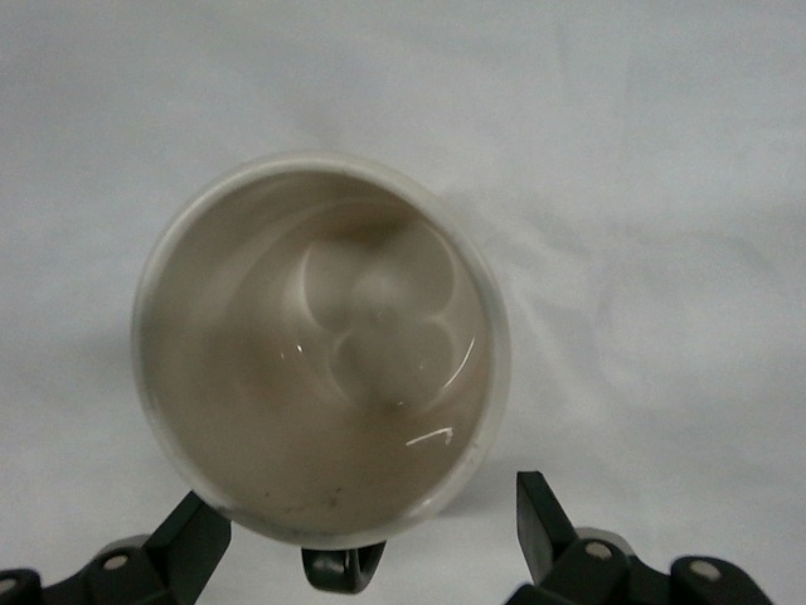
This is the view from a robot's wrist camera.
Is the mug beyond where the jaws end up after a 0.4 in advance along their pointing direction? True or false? True
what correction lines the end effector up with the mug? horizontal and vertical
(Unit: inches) Go 0.9 in to the left and 1.6 in up.
